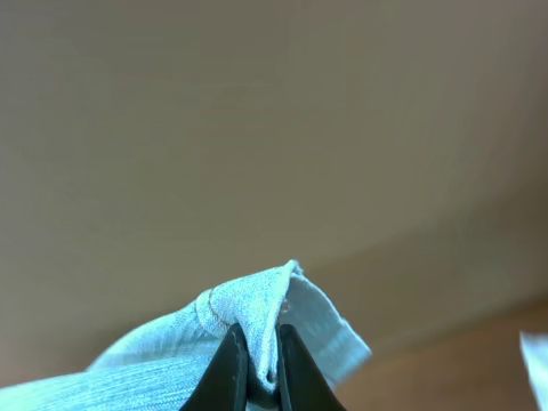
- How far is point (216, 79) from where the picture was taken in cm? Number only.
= 33.7
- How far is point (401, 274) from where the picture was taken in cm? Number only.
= 52.3
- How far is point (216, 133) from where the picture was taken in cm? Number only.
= 36.6
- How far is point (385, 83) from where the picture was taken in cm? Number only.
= 36.2
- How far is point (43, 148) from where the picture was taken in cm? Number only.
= 35.1
